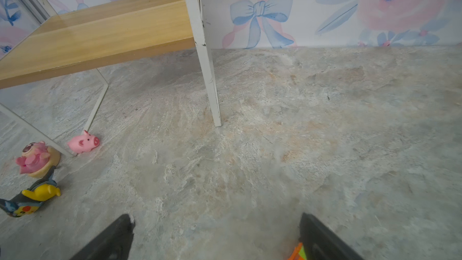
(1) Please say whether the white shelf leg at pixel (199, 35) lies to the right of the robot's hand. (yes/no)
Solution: No
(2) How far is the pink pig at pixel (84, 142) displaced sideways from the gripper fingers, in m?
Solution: 0.239 m left
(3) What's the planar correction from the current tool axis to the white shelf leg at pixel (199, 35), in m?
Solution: 0.015 m left, 0.084 m up
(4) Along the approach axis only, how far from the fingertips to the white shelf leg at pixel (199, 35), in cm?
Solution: 14.5 cm
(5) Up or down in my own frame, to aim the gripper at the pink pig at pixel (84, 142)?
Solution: Down
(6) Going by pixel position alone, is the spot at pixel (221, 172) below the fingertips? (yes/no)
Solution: No
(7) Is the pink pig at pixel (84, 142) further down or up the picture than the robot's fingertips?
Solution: Up
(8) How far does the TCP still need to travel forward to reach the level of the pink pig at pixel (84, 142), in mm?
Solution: 212 mm
